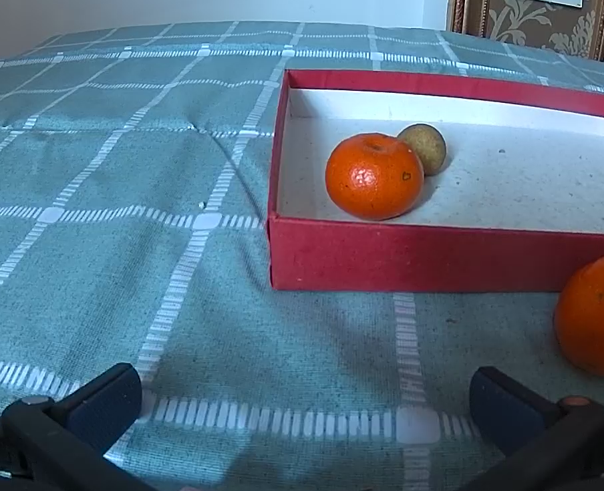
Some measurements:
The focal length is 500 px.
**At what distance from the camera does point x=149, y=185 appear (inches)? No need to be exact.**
Around 10 in.

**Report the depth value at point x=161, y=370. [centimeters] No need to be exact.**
It's 16 cm away.

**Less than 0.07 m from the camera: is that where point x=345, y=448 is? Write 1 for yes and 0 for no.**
0

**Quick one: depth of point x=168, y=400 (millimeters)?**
Somewhere near 149 mm.

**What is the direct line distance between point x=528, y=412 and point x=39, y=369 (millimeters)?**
Straight line: 153 mm.

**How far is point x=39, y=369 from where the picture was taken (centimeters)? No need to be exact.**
It's about 15 cm away.

